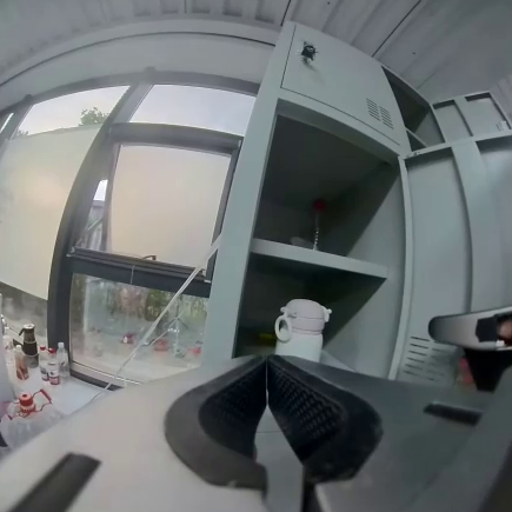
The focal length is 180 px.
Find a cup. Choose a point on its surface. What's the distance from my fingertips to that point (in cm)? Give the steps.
Where the fingertips would meet: pixel (275, 347), depth ≈ 11.0 cm
Cup: pixel (300, 331), depth ≈ 23.1 cm
Forward = object depth - fingertip depth = 23.1 - 11.0 = 12.1 cm
Right of the fingertips ≈ 4.3 cm
Down from the fingertips ≈ 3.6 cm
Distance = √(forward² + right² + down²) = √(12.1² + 4.3² + 3.6²) = 13.3 cm
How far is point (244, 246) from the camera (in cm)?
17.9
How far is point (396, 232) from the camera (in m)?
0.28
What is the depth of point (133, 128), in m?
0.78
